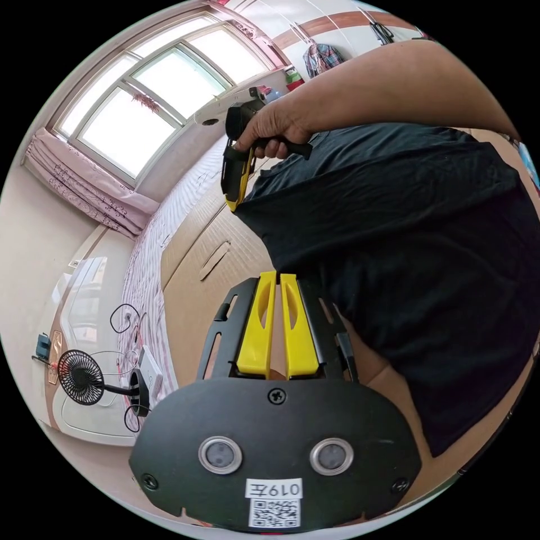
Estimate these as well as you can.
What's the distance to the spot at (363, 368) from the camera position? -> 14.1 cm.
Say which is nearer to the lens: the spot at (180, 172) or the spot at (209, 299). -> The spot at (209, 299).
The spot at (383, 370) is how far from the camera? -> 12.8 cm.
